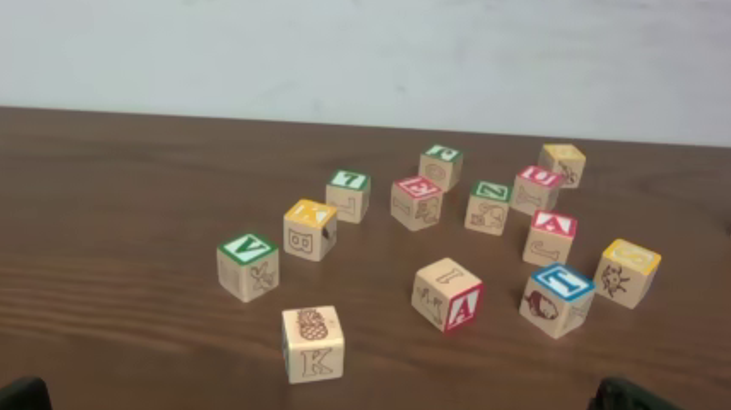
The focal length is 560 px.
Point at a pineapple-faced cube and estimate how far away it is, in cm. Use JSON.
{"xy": [315, 347], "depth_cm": 29.4}
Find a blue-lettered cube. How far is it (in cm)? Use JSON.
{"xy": [557, 299], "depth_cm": 33.1}
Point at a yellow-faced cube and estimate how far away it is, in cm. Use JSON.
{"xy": [309, 216], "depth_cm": 39.8}
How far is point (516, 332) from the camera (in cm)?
34.7
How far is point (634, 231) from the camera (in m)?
0.448
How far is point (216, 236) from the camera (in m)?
0.427
